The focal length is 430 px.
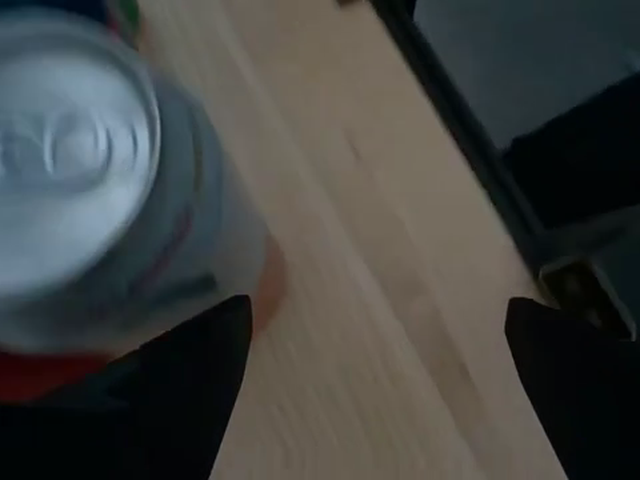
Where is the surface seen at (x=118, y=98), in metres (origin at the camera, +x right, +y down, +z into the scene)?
(-0.038, -0.027, 0.083)

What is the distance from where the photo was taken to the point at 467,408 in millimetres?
212

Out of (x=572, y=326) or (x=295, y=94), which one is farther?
(x=295, y=94)

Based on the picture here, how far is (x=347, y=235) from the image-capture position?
19.9cm

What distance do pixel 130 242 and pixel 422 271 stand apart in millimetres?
178

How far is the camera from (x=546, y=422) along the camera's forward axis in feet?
0.287

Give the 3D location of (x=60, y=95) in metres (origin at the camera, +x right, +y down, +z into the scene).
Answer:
(-0.048, -0.027, 0.082)

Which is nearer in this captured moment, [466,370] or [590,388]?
[590,388]

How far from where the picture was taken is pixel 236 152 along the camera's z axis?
0.212 m

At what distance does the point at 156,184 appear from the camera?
7.9 centimetres

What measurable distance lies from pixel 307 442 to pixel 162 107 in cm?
14.3

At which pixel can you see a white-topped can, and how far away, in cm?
(40,159), 7.8 cm

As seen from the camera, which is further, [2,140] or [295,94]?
[295,94]

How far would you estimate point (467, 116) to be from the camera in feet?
0.827

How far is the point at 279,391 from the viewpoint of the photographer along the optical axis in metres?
0.181

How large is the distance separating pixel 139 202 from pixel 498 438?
20.6 cm

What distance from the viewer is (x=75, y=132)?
8.0cm

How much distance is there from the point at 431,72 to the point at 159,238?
0.229m
